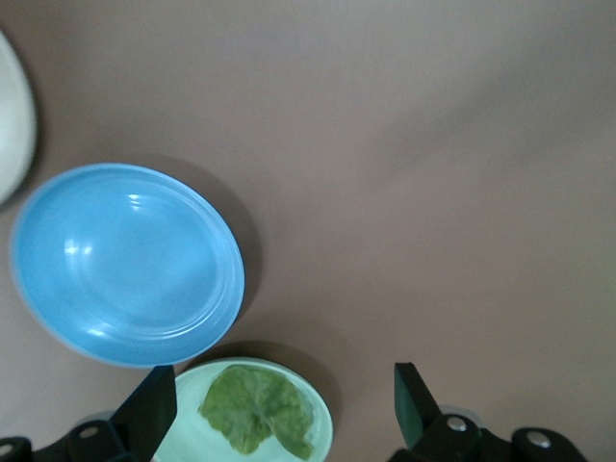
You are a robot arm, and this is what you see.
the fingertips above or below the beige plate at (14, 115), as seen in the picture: Below.
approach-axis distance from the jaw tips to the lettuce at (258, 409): 20.9 cm.
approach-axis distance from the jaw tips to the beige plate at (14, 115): 14.4 cm.
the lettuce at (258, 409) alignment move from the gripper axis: 4.2 cm left, 15.1 cm down.
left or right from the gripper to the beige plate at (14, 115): Left.
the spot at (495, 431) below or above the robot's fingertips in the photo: Below.
